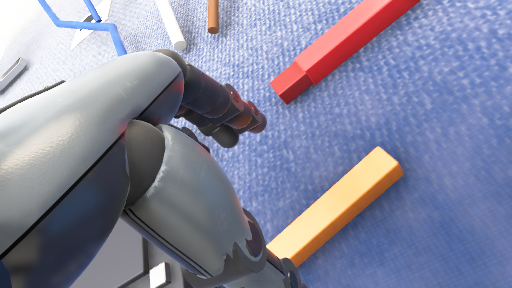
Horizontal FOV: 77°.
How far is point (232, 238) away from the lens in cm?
10.0

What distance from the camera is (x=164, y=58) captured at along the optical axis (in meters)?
0.119

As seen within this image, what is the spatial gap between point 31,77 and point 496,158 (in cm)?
115.8

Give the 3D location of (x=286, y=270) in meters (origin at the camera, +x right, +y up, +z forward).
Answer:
(0.012, -0.051, 0.129)

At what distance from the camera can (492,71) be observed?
0.800ft

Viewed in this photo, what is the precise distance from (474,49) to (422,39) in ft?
0.144

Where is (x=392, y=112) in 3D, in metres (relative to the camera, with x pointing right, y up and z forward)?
(0.116, 0.027, 0.274)

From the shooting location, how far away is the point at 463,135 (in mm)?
235

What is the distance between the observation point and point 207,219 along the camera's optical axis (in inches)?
3.62

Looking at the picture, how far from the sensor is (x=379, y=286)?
22.1 centimetres

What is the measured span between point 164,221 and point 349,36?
0.908ft

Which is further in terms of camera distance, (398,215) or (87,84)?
(398,215)

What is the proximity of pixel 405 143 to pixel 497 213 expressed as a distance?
7.7cm

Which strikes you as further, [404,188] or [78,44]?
[78,44]

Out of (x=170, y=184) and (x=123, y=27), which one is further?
(x=123, y=27)

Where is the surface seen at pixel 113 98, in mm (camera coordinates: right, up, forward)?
(-37, 12, 84)

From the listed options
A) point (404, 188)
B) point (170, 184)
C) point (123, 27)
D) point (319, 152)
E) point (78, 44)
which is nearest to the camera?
point (170, 184)

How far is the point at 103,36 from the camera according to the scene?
0.780 meters

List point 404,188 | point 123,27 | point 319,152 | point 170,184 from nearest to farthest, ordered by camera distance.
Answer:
point 170,184 < point 404,188 < point 319,152 < point 123,27

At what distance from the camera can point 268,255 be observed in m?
0.119

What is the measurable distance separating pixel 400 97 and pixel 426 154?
58 millimetres

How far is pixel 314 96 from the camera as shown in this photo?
1.080ft
